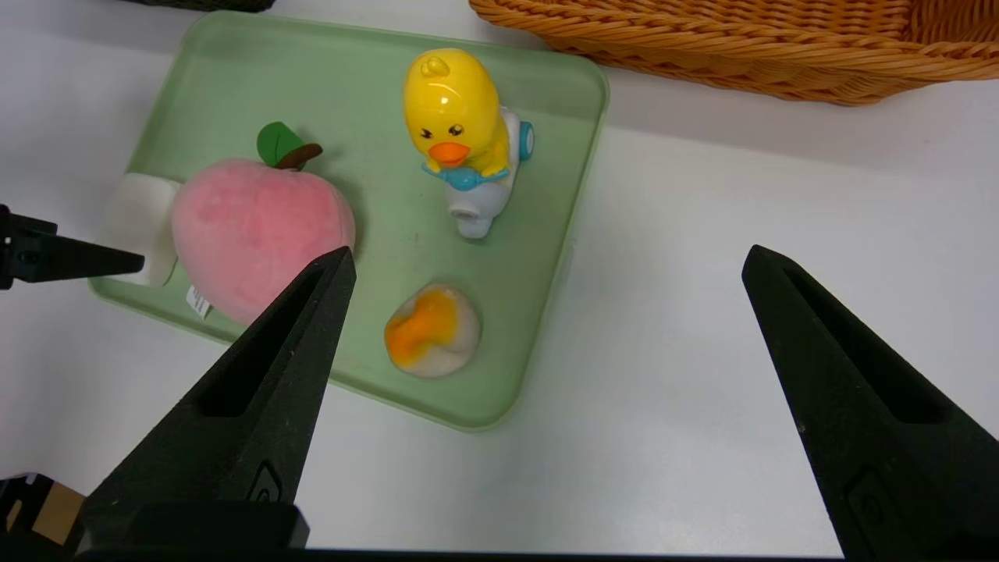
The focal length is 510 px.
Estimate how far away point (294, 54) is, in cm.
43.5
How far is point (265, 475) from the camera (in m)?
0.07
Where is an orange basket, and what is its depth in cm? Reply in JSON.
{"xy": [837, 51], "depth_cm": 24.5}
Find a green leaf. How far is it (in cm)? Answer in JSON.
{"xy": [279, 141], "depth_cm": 35.5}
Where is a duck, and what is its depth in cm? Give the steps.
Location: (456, 126)
Edges: (407, 127), (500, 104)
Size in the image = √((500 − 407)² + (127 − 104)²) = 96 px
Actual size ≈ 5.1 cm
Depth = focal length × actual size ÷ size in the image = 510 × 5.1 ÷ 96 = 27.1 cm
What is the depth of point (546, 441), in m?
0.32
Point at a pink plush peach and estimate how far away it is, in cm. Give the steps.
Location: (261, 217)
Edges: (189, 274), (318, 177)
Size in the image = √((318 − 189)² + (274 − 177)²) = 161 px
Actual size ≈ 10.3 cm
Depth = focal length × actual size ÷ size in the image = 510 × 10.3 ÷ 161 = 32.6 cm
